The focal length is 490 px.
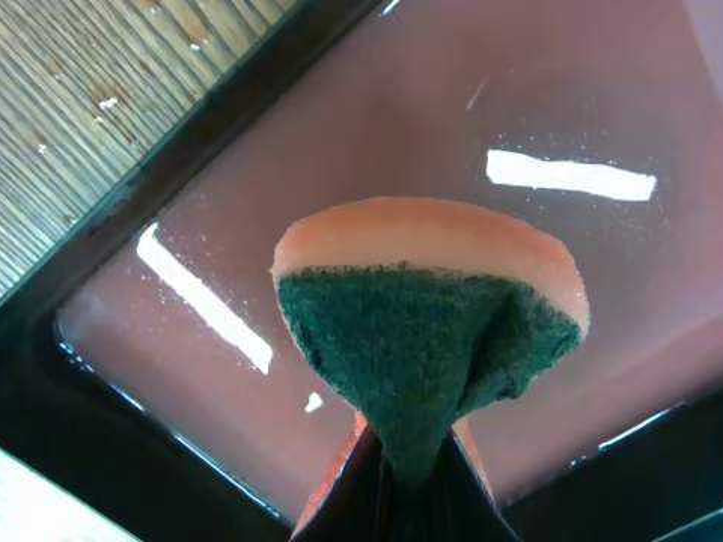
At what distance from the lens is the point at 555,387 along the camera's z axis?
17.3 centimetres

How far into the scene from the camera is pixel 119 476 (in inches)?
6.84

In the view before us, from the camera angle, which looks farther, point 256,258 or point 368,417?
point 256,258

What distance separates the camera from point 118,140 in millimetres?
158

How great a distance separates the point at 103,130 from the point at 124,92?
1.4cm

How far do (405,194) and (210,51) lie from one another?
0.228 ft

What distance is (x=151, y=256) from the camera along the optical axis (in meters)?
0.164

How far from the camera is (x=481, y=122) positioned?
0.456 feet

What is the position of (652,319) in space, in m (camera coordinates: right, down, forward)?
(0.100, 0.017, 0.158)

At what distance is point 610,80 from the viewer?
0.428ft

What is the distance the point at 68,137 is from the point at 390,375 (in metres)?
0.140

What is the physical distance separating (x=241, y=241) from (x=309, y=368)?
52 millimetres

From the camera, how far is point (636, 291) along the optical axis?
155mm

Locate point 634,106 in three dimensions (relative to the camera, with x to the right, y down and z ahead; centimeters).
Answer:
(7.8, -4.7, 13.3)

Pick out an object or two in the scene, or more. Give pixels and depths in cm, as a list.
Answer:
- dark red tray [707, 286]: 15.2 cm
- sponge [428, 322]: 7.1 cm

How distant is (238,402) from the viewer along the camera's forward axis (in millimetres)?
188

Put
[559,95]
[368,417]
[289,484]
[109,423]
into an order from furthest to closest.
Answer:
[289,484]
[109,423]
[559,95]
[368,417]

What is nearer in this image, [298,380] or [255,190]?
[255,190]
